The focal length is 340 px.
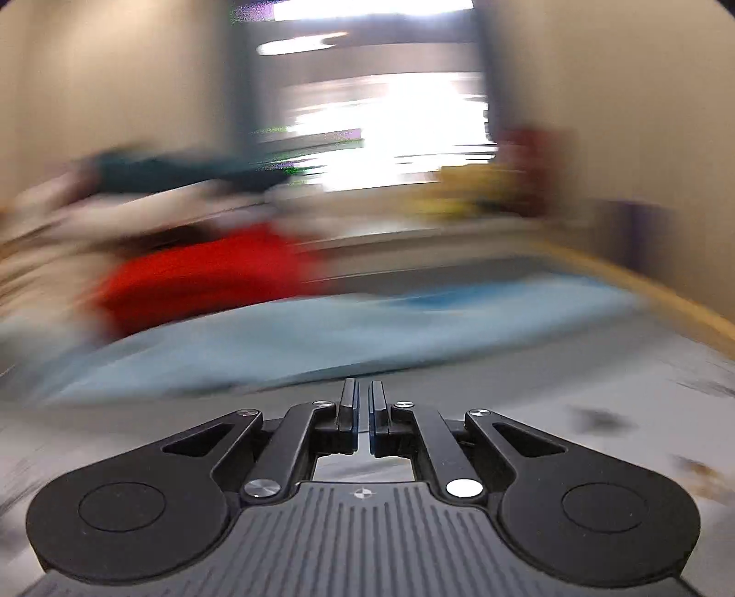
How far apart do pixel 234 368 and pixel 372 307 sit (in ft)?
0.937

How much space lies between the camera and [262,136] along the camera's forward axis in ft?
5.102

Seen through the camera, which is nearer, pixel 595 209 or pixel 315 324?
pixel 315 324

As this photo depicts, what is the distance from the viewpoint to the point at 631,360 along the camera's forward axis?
45.4 centimetres

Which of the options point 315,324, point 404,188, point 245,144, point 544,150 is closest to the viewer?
point 315,324

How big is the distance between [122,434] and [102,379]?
259 millimetres

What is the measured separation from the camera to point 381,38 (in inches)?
65.21

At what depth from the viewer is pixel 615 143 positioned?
944 millimetres

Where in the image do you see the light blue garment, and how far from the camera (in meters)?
(321, 340), 0.612 meters

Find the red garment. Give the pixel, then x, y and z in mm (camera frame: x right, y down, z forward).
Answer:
(206,275), at (-321, -67, 649)

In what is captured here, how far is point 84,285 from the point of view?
699 millimetres

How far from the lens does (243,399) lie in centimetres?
56.1

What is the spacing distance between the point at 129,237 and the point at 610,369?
1088 millimetres

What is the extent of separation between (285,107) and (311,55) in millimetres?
417

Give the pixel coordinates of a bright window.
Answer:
(391, 123)

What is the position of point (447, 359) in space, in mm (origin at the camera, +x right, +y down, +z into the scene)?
(146, 90, 588)

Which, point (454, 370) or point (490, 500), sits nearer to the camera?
point (490, 500)

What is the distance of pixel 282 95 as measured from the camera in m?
1.682

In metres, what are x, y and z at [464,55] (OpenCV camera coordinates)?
(0.611, -1.550, 1.622)

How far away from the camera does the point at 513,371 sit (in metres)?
0.516
